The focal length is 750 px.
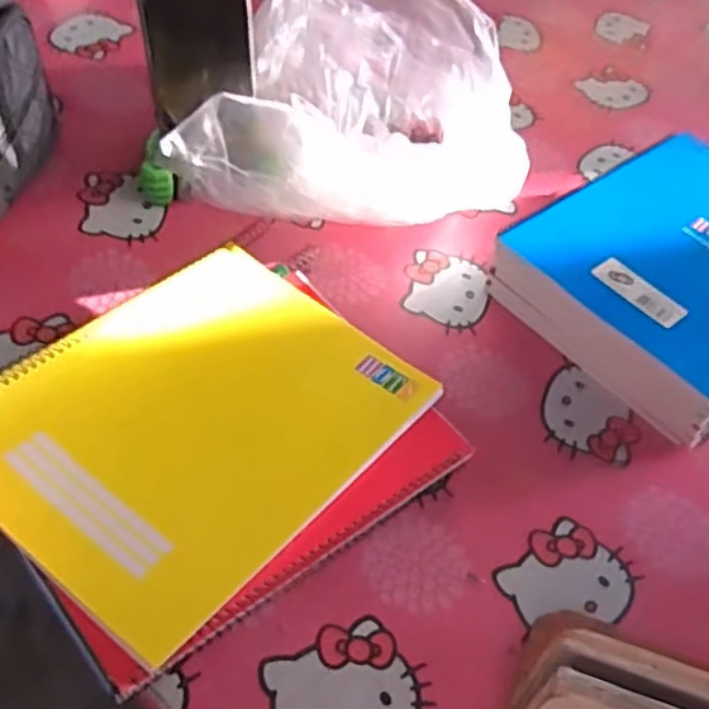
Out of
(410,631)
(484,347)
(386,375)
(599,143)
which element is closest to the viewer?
(410,631)

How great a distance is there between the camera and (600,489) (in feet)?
1.62

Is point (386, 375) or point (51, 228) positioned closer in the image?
point (386, 375)

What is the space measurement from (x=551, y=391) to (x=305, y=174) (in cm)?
25.9

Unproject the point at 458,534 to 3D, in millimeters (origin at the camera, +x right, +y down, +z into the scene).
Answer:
(68, 116, 468)

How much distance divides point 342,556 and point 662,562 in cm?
20.7

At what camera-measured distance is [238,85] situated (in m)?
0.62

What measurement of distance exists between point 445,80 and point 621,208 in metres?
0.21

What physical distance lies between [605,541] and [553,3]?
74.8 cm

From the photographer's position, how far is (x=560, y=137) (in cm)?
76.9

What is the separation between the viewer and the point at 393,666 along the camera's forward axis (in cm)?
41.1

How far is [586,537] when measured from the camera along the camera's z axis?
0.47m

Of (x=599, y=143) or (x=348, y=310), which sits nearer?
(x=348, y=310)

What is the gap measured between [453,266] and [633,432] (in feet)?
0.67

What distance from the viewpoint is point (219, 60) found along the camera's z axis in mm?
601

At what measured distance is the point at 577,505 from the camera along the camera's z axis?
484 millimetres

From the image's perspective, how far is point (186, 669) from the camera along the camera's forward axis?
406 millimetres

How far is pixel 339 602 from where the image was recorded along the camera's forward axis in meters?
0.43

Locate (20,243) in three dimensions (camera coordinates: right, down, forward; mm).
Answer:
(-255, -82, 618)

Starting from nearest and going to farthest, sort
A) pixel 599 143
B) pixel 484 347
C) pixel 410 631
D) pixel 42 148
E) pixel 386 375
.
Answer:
pixel 410 631
pixel 386 375
pixel 484 347
pixel 42 148
pixel 599 143

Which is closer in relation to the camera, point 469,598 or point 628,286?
point 469,598

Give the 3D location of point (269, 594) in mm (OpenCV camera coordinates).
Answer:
(-48, 138, 421)

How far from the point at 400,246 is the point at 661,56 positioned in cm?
48.0
